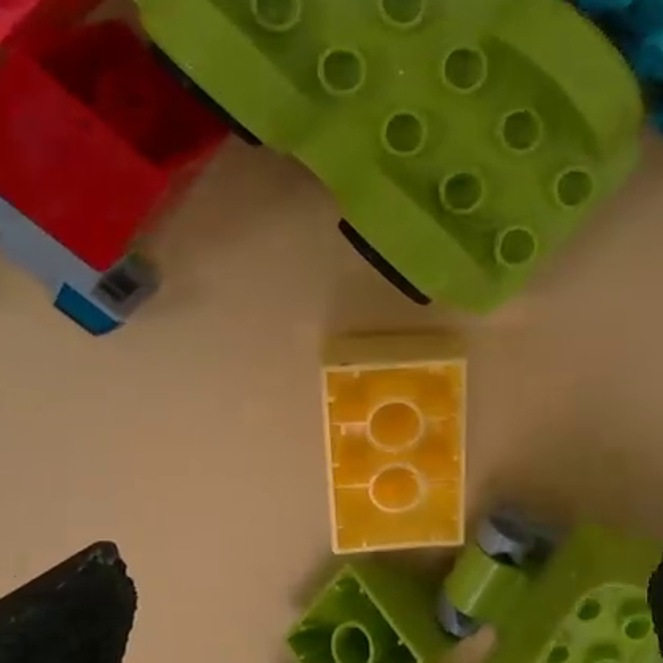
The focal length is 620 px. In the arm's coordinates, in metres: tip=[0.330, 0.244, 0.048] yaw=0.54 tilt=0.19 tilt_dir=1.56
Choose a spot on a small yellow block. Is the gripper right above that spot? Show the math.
Small yellow block: at (398, 460)
Where the gripper would land: (365, 437)
Offset right in the image: about 0.008 m
Offset up in the image: about -0.007 m
Image right, in the arm's axes = (cos(yaw), sin(yaw)) = (cos(0.54), sin(0.54)) = (0.858, 0.514)
Image up, in the arm's axes = (-sin(yaw), cos(yaw)) = (-0.514, 0.858)
Move = offset right * image right + offset up * image up = 0.008 * (0.858, 0.514) + (-0.007) * (-0.514, 0.858) = (0.010, -0.002) m
New position = tip + move = (0.330, 0.244) + (0.010, -0.002) = (0.340, 0.242) m
Distance to move = sqrt(0.010^2 + (-0.002)^2) = 0.010 m
Lined up (within 0.02 m)? 0.010 < 0.02, so yes
